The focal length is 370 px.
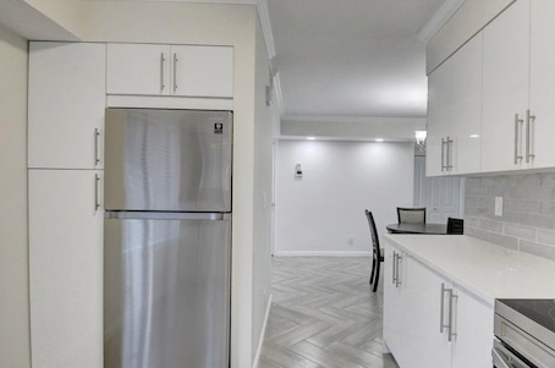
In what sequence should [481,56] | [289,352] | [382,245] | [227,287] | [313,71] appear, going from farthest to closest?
1. [382,245]
2. [313,71]
3. [289,352]
4. [227,287]
5. [481,56]

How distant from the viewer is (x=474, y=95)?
1.98 metres

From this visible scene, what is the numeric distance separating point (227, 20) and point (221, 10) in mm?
70

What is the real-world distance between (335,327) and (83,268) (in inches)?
81.7

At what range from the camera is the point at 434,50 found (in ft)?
8.53

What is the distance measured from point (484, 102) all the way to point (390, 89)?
8.58ft

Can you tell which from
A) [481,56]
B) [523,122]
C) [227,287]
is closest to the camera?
[523,122]

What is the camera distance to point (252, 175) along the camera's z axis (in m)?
2.33

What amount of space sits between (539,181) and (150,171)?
2155mm

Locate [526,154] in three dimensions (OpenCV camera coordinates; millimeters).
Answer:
(1072, -127, 1504)

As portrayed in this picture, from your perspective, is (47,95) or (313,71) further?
(313,71)

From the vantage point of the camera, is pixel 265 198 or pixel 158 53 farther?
pixel 265 198

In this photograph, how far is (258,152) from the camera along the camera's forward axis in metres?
2.62

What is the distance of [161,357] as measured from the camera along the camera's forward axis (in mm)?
2279

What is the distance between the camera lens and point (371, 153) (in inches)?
264

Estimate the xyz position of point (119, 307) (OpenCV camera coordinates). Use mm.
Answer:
(-926, 735, 2309)

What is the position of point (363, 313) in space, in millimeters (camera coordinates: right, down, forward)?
(871, 1303, 3640)

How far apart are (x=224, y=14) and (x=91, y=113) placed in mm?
992

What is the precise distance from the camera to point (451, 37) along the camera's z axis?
7.56ft

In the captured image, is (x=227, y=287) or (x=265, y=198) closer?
(x=227, y=287)

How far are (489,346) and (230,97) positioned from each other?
1853mm

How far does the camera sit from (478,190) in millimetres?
2494

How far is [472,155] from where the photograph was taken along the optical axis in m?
2.00
